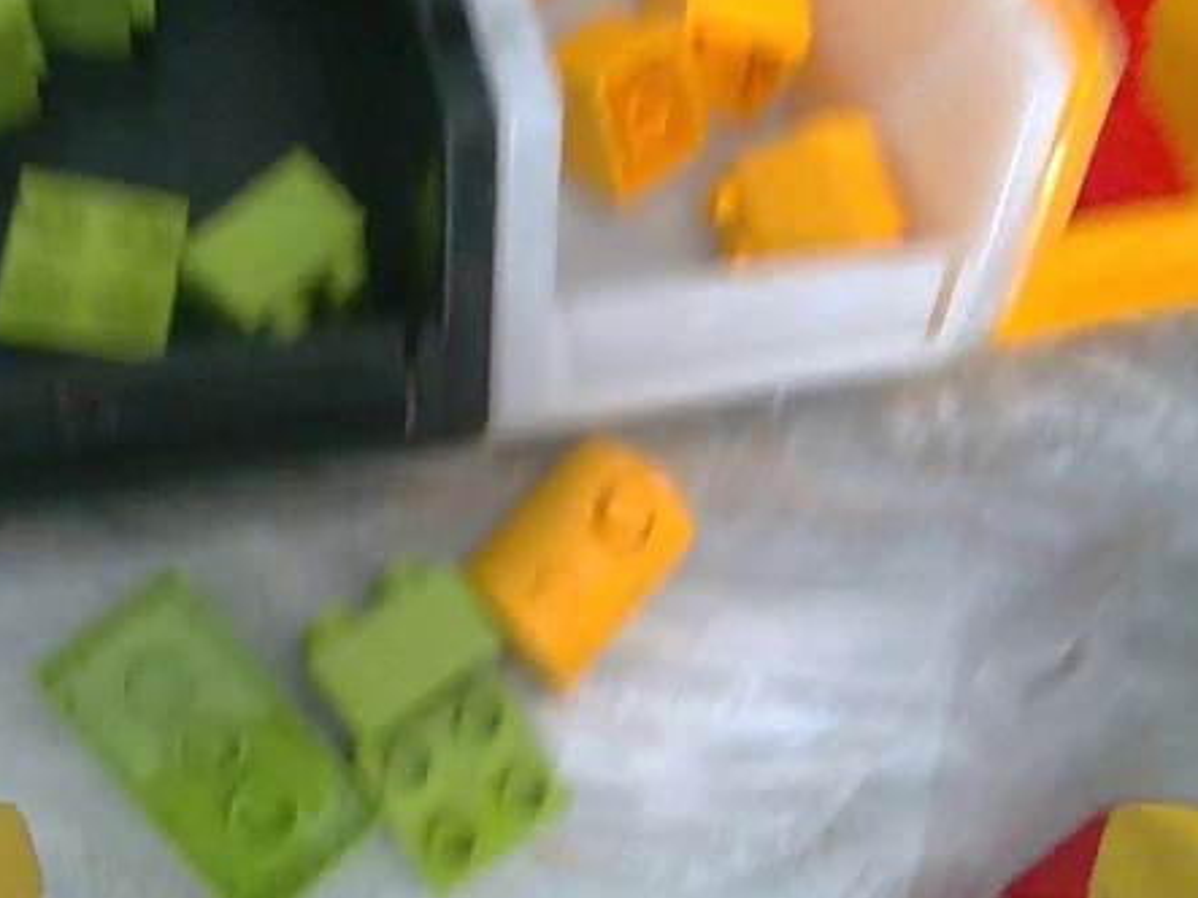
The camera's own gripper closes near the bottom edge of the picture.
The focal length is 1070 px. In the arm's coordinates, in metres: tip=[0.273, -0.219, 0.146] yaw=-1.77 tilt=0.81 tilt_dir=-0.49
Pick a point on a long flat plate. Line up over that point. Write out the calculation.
Long flat plate: at (198, 745)
Spot straight below the gripper: (391, 844)
Offset right in the image ≈ -0.036 m
Offset up in the image ≈ 0.018 m
Image right, in the arm's axes = (cos(yaw), sin(yaw)) = (cos(-1.77), sin(-1.77)) = (-0.198, -0.980)
Image up, in the arm's axes = (-sin(yaw), cos(yaw)) = (0.980, -0.198)
Move = offset right × image right + offset up × image up = -0.036 × (-0.198, -0.980) + 0.018 × (0.980, -0.198) = (0.025, 0.032) m
Target = tip + move = (0.273, -0.219) + (0.025, 0.032) = (0.298, -0.187) m
Distance to move = √(0.025² + 0.032²) = 0.041 m
Lined up to begin with (within 0.02 m)? 0.041 ≥ 0.02, so no
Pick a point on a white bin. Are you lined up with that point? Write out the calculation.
White bin: at (753, 317)
Spot straight below the gripper: (391, 844)
Offset right in the image ≈ 0.067 m
Offset up in the image ≈ 0.103 m
Image right, in the arm's axes = (cos(yaw), sin(yaw)) = (cos(-1.77), sin(-1.77)) = (-0.198, -0.980)
Image up, in the arm's axes = (-sin(yaw), cos(yaw)) = (0.980, -0.198)
Move = offset right × image right + offset up × image up = 0.067 × (-0.198, -0.980) + 0.103 × (0.980, -0.198) = (0.088, -0.086) m
Target = tip + move = (0.273, -0.219) + (0.088, -0.086) = (0.361, -0.305) m
Distance to move = √(0.088² + (-0.086)²) = 0.123 m
Lined up (within 0.02 m)? 0.123 ≥ 0.02, so no
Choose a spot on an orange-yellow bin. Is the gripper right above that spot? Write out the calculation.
Orange-yellow bin: at (1183, 250)
Spot straight below the gripper: (391, 844)
Offset right in the image ≈ 0.182 m
Offset up in the image ≈ 0.135 m
Image right, in the arm's axes = (cos(yaw), sin(yaw)) = (cos(-1.77), sin(-1.77)) = (-0.198, -0.980)
Image up, in the arm's axes = (-sin(yaw), cos(yaw)) = (0.980, -0.198)
Move = offset right × image right + offset up × image up = 0.182 × (-0.198, -0.980) + 0.135 × (0.980, -0.198) = (0.096, -0.205) m
Target = tip + move = (0.273, -0.219) + (0.096, -0.205) = (0.369, -0.424) m
Distance to move = √(0.096² + (-0.205)²) = 0.226 m
Lined up (within 0.02 m)? 0.226 ≥ 0.02, so no
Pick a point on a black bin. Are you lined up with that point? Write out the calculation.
Black bin: at (158, 426)
Spot straight below the gripper: (391, 844)
Offset right in the image ≈ -0.047 m
Offset up in the image ≈ 0.070 m
Image right, in the arm's axes = (cos(yaw), sin(yaw)) = (cos(-1.77), sin(-1.77)) = (-0.198, -0.980)
Image up, in the arm's axes = (-sin(yaw), cos(yaw)) = (0.980, -0.198)
Move = offset right × image right + offset up × image up = -0.047 × (-0.198, -0.980) + 0.070 × (0.980, -0.198) = (0.078, 0.032) m
Target = tip + move = (0.273, -0.219) + (0.078, 0.032) = (0.351, -0.187) m
Distance to move = √(0.078² + 0.032²) = 0.084 m
Lined up (within 0.02 m)? 0.084 ≥ 0.02, so no
